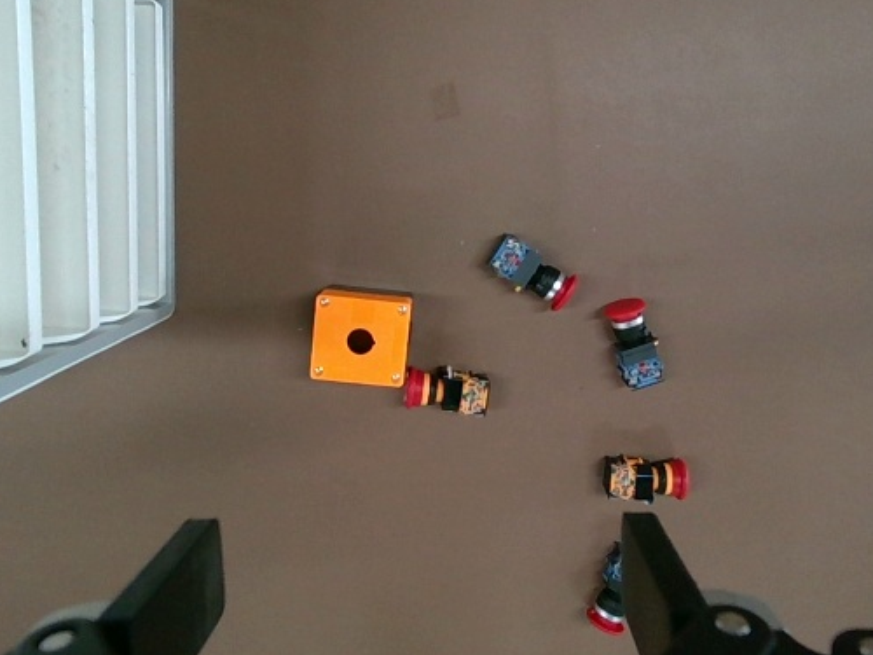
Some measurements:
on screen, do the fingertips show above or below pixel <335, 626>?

In the image, the fingertips are above pixel <335, 626>.

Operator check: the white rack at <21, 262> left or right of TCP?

Left, I think.

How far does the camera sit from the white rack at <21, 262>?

Somewhere near 38.4 centimeters.

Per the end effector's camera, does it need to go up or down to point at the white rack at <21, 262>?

Move up in the image.

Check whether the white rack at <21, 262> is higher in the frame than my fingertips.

Yes.

